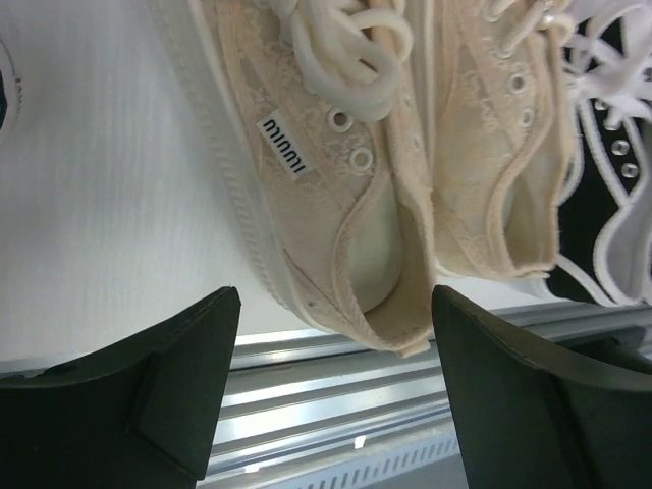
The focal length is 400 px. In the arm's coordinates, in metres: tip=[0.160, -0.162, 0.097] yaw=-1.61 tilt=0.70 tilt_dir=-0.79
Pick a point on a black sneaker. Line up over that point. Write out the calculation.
Black sneaker: pixel (605, 211)
Where the gripper would land: (309, 275)
Error right in the image: about 0.205 m
Error up in the image: about -0.001 m
Image right, in the arm's axes = (cos(yaw), sin(yaw)) = (cos(-1.61), sin(-1.61)) = (-0.039, -0.999)
Image up, in the arm's axes = (-sin(yaw), cos(yaw)) = (0.999, -0.039)
Move = error right * image right + error up * image up = 0.205 * (-0.039, -0.999) + (-0.001) * (0.999, -0.039) = (-0.009, -0.205) m
New position = tip + move = (0.160, -0.162) + (-0.009, -0.205) = (0.151, -0.367) m
Length of the move = sqrt((-0.009)^2 + (-0.205)^2) = 0.205 m
Lined up before moving (within 0.02 m)? 0.205 >= 0.02, so no
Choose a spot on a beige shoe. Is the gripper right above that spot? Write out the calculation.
Beige shoe: pixel (313, 131)
Where the gripper would land: (309, 275)
Error right in the image: about 0.003 m
Error up in the image: about 0.058 m
Image right, in the arm's axes = (cos(yaw), sin(yaw)) = (cos(-1.61), sin(-1.61)) = (-0.039, -0.999)
Image up, in the arm's axes = (-sin(yaw), cos(yaw)) = (0.999, -0.039)
Move = error right * image right + error up * image up = 0.003 * (-0.039, -0.999) + 0.058 * (0.999, -0.039) = (0.058, -0.005) m
New position = tip + move = (0.160, -0.162) + (0.058, -0.005) = (0.218, -0.167) m
Length of the move = sqrt(0.058^2 + (-0.005)^2) = 0.058 m
Lined up (within 0.02 m)? 0.058 >= 0.02, so no
